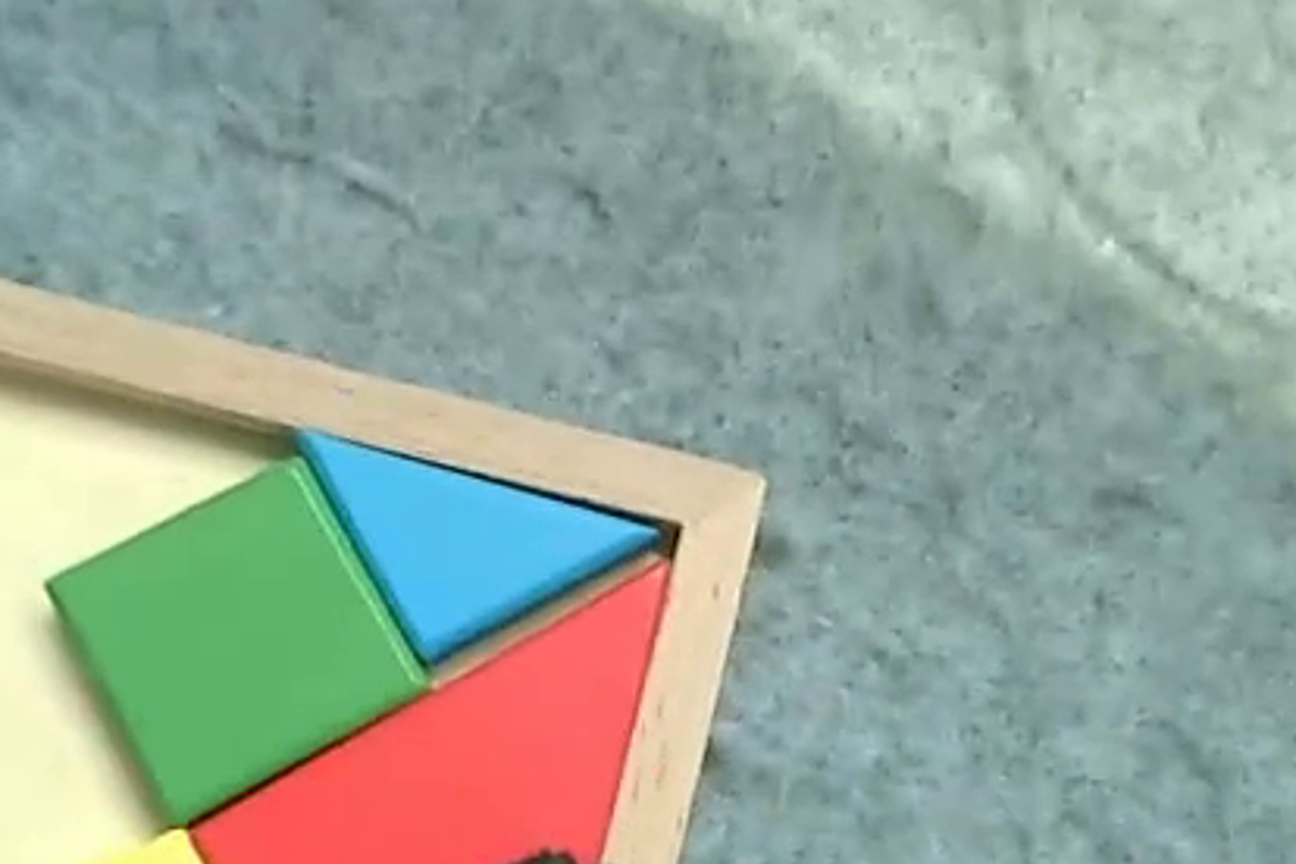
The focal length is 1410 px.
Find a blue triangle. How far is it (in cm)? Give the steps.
Location: (458, 536)
Opposite edges: (434, 666), (483, 481)
Apparent span = √((483 − 434)² + (666 − 481)²) = 191 px
Physical span ≈ 2.4 cm
Distance = focal length × physical span / apparent span = 1410 × 2.4 / 191 = 17.7 cm
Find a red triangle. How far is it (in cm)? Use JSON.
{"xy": [458, 787], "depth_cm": 17.3}
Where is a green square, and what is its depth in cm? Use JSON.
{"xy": [236, 640], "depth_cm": 17.4}
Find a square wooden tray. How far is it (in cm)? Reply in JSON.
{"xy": [724, 549], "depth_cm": 18.1}
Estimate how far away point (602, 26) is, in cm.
20.1
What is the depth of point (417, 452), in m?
0.180
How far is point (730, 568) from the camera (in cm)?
18.0
